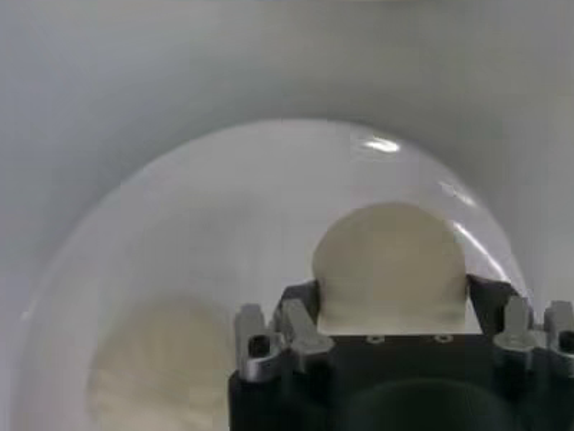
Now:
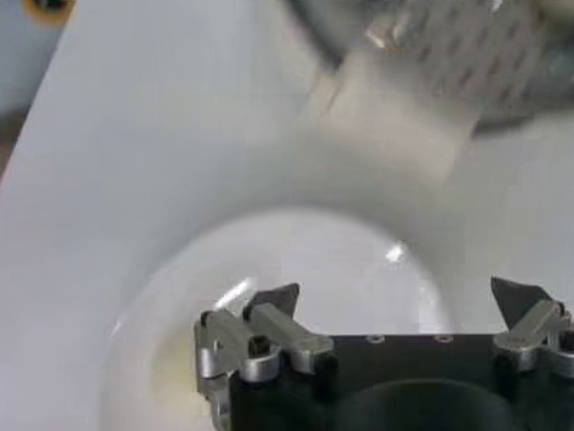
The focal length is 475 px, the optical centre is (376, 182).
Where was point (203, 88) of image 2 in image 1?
out of view
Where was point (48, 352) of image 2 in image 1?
out of view
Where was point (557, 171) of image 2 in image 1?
out of view
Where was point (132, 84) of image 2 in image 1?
out of view
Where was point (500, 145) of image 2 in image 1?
out of view
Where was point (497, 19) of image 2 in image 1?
out of view
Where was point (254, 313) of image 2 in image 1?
on the gripper
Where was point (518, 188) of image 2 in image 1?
out of view
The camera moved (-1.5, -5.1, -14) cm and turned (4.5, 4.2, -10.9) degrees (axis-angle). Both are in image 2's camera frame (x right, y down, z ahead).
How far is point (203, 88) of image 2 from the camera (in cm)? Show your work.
In image 1: out of view, so can't triangulate
Estimated depth: about 41.4 cm
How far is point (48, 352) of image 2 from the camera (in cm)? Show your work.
In image 1: out of view, so can't triangulate
Estimated depth: about 37.2 cm
